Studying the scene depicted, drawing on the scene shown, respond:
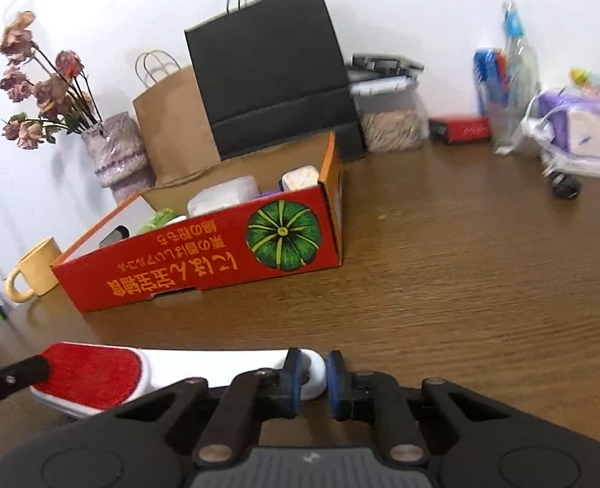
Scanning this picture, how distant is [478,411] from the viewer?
67 mm

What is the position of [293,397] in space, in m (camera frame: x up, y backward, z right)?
(-0.045, -0.089, -0.002)

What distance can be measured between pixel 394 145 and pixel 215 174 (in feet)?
0.963

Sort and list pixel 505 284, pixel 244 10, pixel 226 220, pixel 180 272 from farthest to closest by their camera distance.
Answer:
pixel 244 10 → pixel 180 272 → pixel 226 220 → pixel 505 284

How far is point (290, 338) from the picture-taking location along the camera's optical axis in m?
0.201

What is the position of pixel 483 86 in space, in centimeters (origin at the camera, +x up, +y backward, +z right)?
(29.1, -46.3, 31.8)

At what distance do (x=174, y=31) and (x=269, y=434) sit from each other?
745mm

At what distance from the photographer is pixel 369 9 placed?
487 millimetres

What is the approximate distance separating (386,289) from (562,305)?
123mm

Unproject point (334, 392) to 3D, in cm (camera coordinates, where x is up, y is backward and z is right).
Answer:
(-4.6, -9.5, 1.1)

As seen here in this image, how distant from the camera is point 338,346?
184 millimetres

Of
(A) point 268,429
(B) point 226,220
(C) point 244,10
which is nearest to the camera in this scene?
(A) point 268,429

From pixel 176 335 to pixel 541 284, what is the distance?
270 mm

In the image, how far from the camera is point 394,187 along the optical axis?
376 millimetres

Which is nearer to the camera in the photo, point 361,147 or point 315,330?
point 315,330

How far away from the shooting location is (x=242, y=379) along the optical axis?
0.092 m

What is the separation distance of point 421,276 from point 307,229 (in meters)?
0.089

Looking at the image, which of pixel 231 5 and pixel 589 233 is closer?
pixel 589 233

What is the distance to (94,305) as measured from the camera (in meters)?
0.316

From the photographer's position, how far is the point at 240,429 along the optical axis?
2.46 inches

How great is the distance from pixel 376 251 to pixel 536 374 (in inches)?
6.39

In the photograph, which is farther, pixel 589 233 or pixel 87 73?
pixel 87 73

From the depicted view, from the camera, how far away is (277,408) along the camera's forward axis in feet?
0.286
